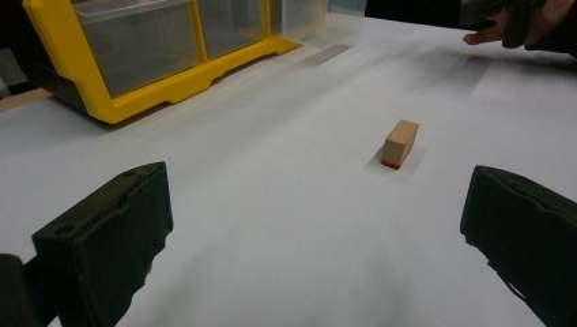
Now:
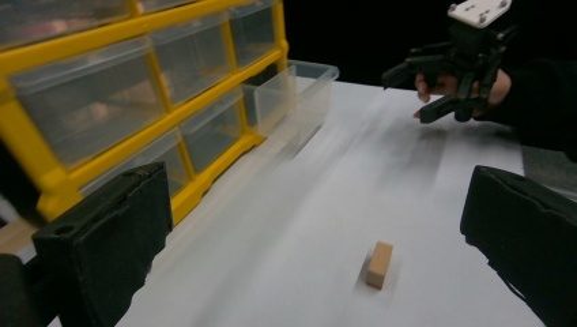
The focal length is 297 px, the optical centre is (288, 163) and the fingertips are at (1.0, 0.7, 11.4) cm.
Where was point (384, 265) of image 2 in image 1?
[406, 137]
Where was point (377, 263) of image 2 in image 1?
[398, 135]
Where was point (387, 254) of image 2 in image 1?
[411, 129]
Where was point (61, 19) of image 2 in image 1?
out of view
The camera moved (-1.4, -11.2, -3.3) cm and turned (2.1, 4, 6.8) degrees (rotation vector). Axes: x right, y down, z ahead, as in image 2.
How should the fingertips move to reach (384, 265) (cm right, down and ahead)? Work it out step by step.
In image 1: (406, 137)
Lens distortion: small
With the camera's turn undone = (406, 137) rotated by (-2.1, -4, -6.8) degrees = (379, 136)
Shift in y = 136 - 265 = -129 px
Pixels from centre = 136 - 163 = -27 px
Depth = (focal length · move down - pixels from centre · move ahead) / shift = (297 · (-11.2) - (-27) · (-3.3)) / (-129) = (-3326.4 - 89.1) / (-129) = -3415.5 / (-129) = 26.5 cm
Right of the camera = (x - centre x) · depth / focal length = (384 - 288) · 26.5 / 297 = 8.6 cm
Down from the camera = (y - centre y) · depth / focal length = (265 - 163) · 26.5 / 297 = 9.1 cm
Offset = (right, down, depth) - fingertips = (8.6, 9.1, 26.5) - (1.0, 0.7, 11.4) = (7.6, 8.4, 15.1) cm
Between the fingers? no
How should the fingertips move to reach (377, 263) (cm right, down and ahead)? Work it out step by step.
In image 1: (398, 135)
Lens distortion: small
With the camera's turn undone = (398, 135) rotated by (-2.1, -4, -6.8) degrees = (371, 135)
Shift in y = 135 - 263 = -128 px
Pixels from centre = 135 - 163 = -28 px
Depth = (focal length · move down - pixels from centre · move ahead) / shift = (297 · (-11.2) - (-28) · (-3.3)) / (-128) = (-3326.4 - 92.4) / (-128) = -3418.8 / (-128) = 26.7 cm
Right of the camera = (x - centre x) · depth / focal length = (377 - 288) · 26.7 / 297 = 8.0 cm
Down from the camera = (y - centre y) · depth / focal length = (263 - 163) · 26.7 / 297 = 9.0 cm
Offset = (right, down, depth) - fingertips = (8.0, 9.0, 26.7) - (1.0, 0.7, 11.4) = (7.0, 8.3, 15.3) cm
Between the fingers? no
